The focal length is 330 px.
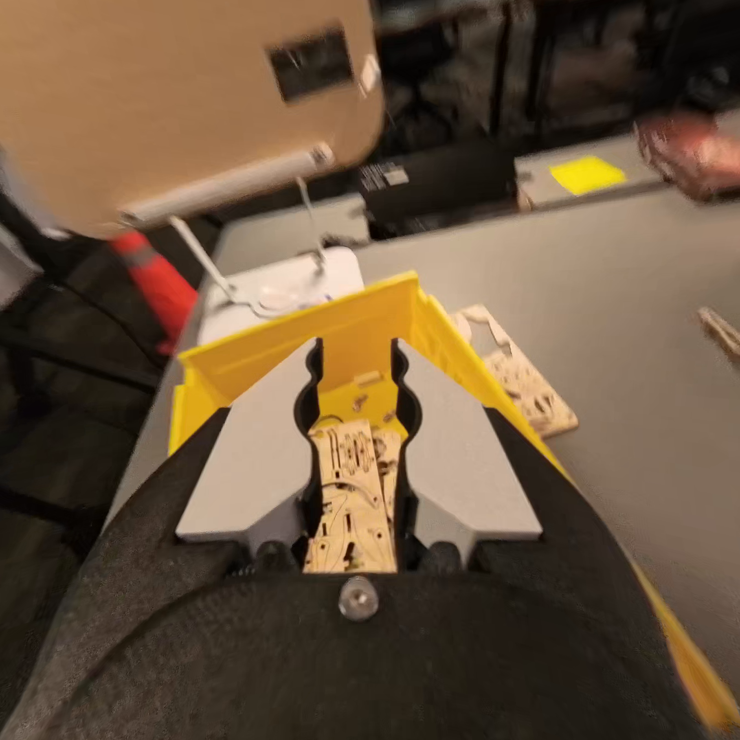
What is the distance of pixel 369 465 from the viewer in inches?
10.90

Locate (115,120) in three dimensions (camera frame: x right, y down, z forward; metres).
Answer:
(-0.225, -0.219, 0.287)

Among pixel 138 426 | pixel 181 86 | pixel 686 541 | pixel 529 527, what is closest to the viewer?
pixel 529 527

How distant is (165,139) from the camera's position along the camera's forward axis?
300mm

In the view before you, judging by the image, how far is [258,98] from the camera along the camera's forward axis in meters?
0.301

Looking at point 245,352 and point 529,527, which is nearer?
point 529,527

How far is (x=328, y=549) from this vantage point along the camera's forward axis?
9.61 inches

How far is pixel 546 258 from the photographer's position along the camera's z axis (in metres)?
0.421

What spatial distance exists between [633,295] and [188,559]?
17.75 inches

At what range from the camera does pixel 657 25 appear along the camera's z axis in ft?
5.217

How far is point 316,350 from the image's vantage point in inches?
4.91

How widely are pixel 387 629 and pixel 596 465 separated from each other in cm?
27.8

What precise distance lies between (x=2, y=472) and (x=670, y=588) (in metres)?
1.944

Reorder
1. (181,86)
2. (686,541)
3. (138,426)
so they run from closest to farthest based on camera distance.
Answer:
(686,541) < (181,86) < (138,426)

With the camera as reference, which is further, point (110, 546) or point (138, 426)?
point (138, 426)

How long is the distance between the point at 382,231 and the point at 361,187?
78 mm

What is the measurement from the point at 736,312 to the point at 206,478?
469 millimetres

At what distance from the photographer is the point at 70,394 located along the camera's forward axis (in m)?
1.437

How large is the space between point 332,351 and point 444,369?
107 mm

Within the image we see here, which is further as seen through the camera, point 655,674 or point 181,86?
point 181,86

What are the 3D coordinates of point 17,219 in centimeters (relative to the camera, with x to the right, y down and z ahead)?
(-112.3, -47.8, 102.4)

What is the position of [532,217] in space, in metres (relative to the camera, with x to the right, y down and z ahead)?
(0.233, -0.218, 0.482)

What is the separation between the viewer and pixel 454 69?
362.9cm
